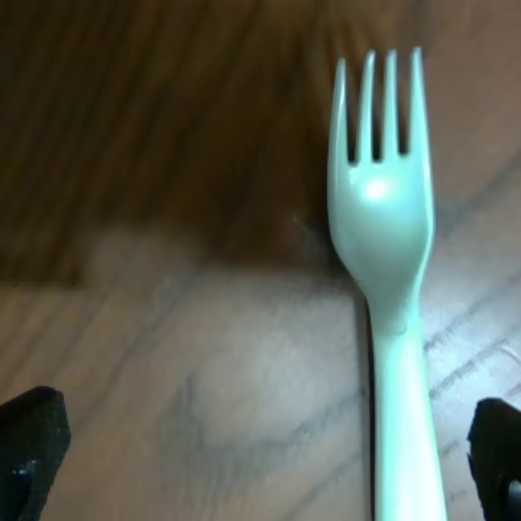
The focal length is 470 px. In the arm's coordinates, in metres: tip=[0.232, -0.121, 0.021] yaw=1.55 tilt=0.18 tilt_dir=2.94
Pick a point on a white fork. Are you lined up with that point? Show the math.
White fork: at (379, 190)
Where the gripper would land: (260, 351)
Error right in the image ≈ 0.028 m
Error up in the image ≈ 0.046 m
Image right, in the arm's axes = (cos(yaw), sin(yaw)) = (cos(1.55), sin(1.55)) = (0.021, 1.000)
Image up, in the arm's axes = (-sin(yaw), cos(yaw)) = (-1.000, 0.021)
Move = error right · image right + error up · image up = 0.028 · (0.021, 1.000) + 0.046 · (-1.000, 0.021) = (-0.045, 0.029) m
New position = tip + move = (0.232, -0.121) + (-0.045, 0.029) = (0.187, -0.092) m
Distance to move = √((-0.045)² + 0.029²) = 0.054 m
Lined up (within 0.02 m)? 0.054 ≥ 0.02, so no
